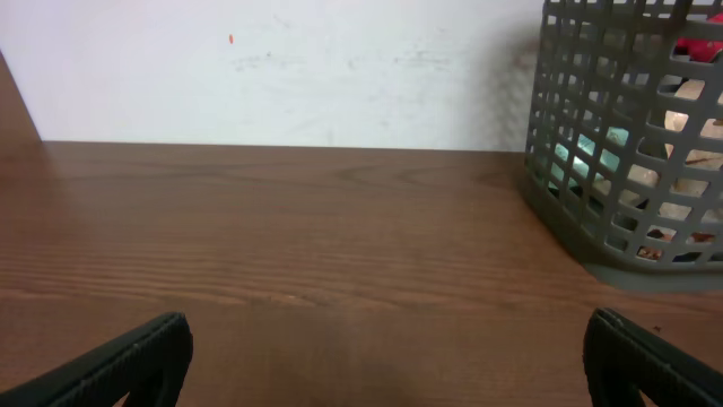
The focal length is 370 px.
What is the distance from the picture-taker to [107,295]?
325 millimetres

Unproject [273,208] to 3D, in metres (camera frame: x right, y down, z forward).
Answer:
(-0.111, 0.006, 0.455)

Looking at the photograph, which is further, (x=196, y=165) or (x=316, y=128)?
(x=316, y=128)

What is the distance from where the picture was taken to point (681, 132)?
0.252 metres

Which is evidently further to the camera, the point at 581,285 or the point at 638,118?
the point at 581,285

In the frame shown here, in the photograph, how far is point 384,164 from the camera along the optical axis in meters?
0.567

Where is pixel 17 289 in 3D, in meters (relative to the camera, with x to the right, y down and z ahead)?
(-0.313, 0.078, 0.329)

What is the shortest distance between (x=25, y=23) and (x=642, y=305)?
858 mm

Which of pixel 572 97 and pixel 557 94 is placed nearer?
pixel 572 97

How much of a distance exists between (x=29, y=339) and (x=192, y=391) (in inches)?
5.86

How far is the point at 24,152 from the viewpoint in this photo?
1.910 ft

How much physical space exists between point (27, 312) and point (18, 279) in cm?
5.5

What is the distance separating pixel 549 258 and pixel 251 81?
48.4 centimetres

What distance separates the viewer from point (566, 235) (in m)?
0.389

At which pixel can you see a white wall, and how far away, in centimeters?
(282, 68), 56.0 centimeters

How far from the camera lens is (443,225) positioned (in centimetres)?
43.0

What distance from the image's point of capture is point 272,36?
0.537 meters

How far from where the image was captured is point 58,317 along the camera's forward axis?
0.303m
